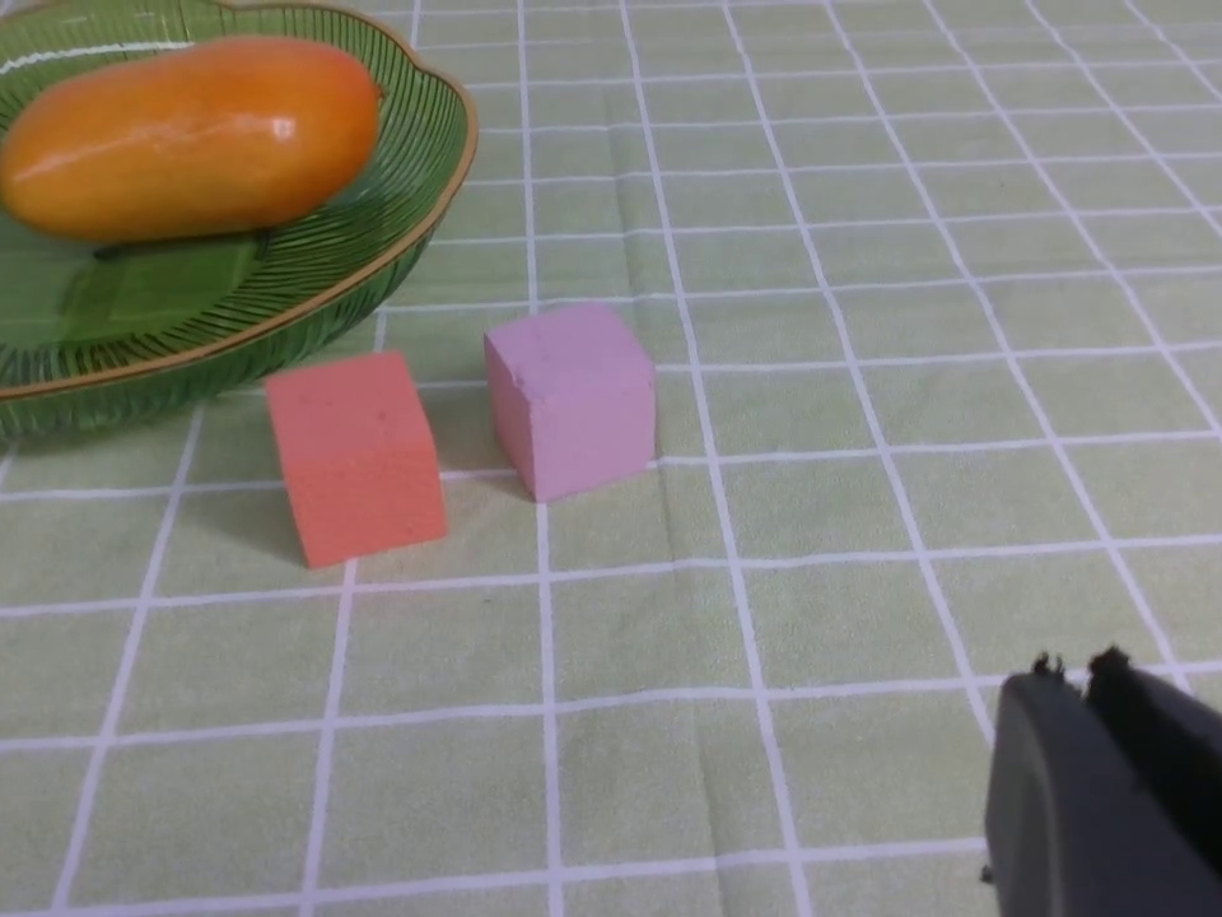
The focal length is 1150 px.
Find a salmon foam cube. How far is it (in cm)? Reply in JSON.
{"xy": [355, 454], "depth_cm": 27.0}
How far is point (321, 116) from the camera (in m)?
0.362
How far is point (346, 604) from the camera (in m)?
0.282
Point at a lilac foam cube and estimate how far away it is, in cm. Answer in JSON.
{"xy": [572, 396], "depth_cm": 28.7}
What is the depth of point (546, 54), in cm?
50.3
